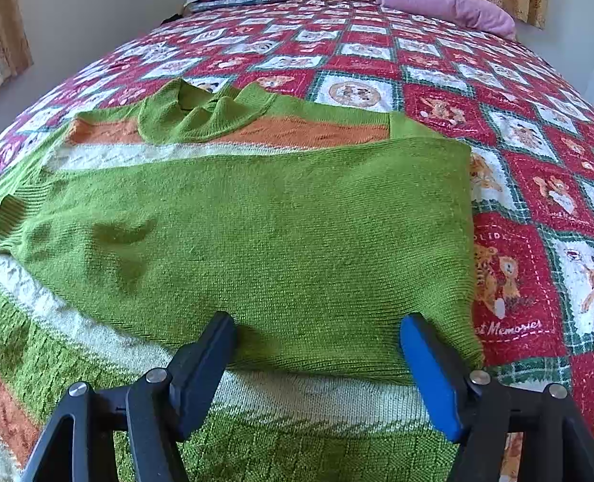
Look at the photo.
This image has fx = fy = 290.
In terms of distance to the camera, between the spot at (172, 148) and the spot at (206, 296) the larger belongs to the spot at (172, 148).
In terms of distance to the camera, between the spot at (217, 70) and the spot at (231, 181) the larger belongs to the spot at (217, 70).
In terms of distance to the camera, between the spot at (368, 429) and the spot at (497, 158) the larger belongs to the spot at (497, 158).
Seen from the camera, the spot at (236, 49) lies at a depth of 40.0 cm.
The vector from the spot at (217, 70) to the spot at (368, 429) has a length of 39.7 cm.
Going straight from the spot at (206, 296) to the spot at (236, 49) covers 44.2 cm.
